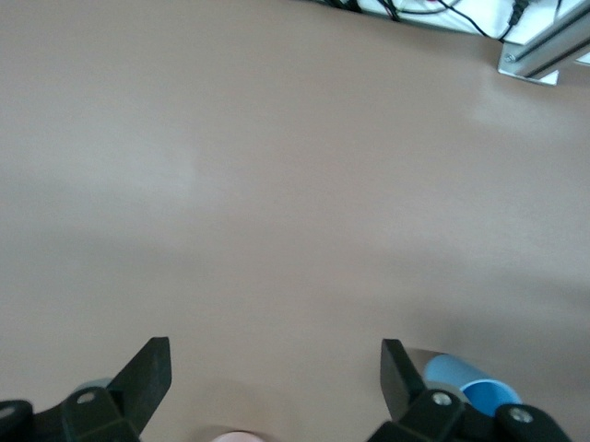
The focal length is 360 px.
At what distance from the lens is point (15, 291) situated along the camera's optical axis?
0.49m

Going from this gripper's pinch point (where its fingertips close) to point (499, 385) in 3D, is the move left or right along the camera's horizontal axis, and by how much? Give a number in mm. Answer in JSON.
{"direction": "right", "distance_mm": 220}

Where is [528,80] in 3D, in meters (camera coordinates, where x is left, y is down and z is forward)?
(-0.312, -0.196, 0.479)

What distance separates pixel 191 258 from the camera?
19.21 inches

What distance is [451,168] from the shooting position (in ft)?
1.59

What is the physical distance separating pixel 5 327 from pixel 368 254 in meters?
0.51

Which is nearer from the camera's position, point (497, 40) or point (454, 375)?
point (454, 375)

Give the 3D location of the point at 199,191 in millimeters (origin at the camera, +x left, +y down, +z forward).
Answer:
(133, -46, 485)

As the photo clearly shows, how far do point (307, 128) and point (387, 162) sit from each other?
118 mm

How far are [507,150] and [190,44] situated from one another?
1.489 feet

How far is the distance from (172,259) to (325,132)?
27.1 centimetres

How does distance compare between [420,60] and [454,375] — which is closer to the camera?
[454,375]

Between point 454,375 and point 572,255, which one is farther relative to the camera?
point 572,255

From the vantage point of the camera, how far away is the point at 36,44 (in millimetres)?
477

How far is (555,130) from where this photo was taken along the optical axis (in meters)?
0.48

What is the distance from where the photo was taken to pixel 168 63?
0.48 meters

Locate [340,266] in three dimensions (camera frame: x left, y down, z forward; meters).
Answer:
(-0.058, 0.057, 0.489)

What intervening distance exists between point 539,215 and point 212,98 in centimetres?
47.5

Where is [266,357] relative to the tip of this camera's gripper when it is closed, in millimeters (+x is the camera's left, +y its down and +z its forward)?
(33, 122, 329)

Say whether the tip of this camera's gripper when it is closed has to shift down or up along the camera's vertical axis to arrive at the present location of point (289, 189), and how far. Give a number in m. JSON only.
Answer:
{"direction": "up", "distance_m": 0.111}

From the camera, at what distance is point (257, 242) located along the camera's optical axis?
487mm

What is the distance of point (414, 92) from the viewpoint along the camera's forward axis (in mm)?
481

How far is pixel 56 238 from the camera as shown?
486mm

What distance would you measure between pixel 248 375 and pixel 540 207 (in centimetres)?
46.5

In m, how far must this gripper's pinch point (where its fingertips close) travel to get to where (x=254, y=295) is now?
0.33
